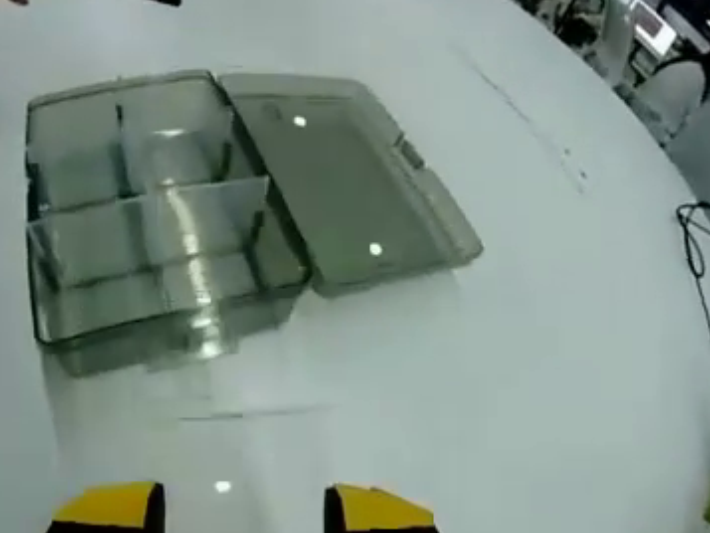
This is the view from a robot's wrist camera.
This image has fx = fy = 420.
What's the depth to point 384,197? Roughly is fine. 10 inches
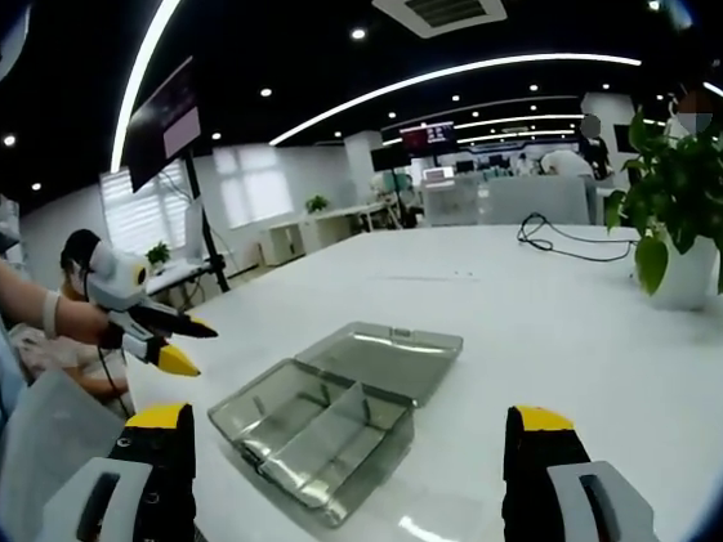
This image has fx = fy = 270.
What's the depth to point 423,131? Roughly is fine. 98 inches
